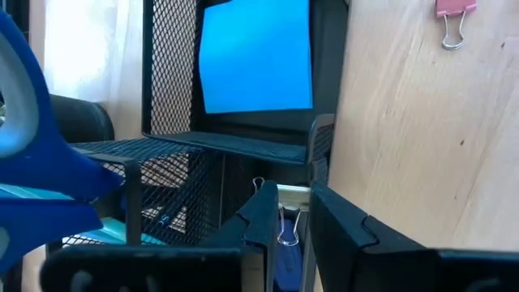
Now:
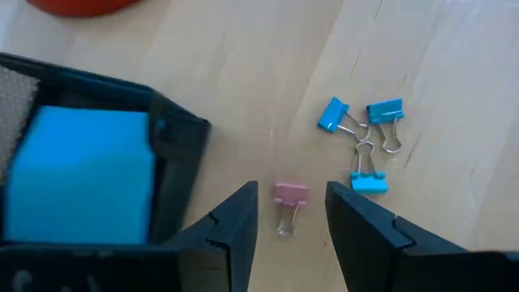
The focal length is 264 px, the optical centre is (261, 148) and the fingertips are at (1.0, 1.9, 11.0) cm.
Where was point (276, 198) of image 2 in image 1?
[439, 12]
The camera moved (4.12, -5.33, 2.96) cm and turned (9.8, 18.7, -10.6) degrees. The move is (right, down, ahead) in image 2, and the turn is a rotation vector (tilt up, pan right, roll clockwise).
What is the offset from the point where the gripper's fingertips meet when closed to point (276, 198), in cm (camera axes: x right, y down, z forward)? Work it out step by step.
Match in image 1: (439, 12)
Lens distortion: small
With the camera's turn undone = (439, 12) rotated by (-9.8, -18.7, 10.6) degrees = (341, 100)
Disparity in y = 100 - 198 = -98 px
Pixels from centre = 100 - 148 = -48 px
Depth = (focal length × move down - pixels from centre × move ahead) / disparity = (264 × (-5.33) - (-48) × 2.96) / (-98) = (-1407.12 - (-142.08)) / (-98) = -1265.04 / (-98) = 12.9 cm
Right of the camera = (x - centre x) × depth / focal length = (276 - 261) × 12.9 / 264 = 0.7 cm
Down from the camera = (y - centre y) × depth / focal length = (198 - 148) × 12.9 / 264 = 2.4 cm
From the fingertips = (right, down, depth) - fingertips = (0.7, 2.4, 12.9) - (1.0, 1.9, 11.0) = (-0.3, 0.5, 1.9) cm
Between the fingers? no
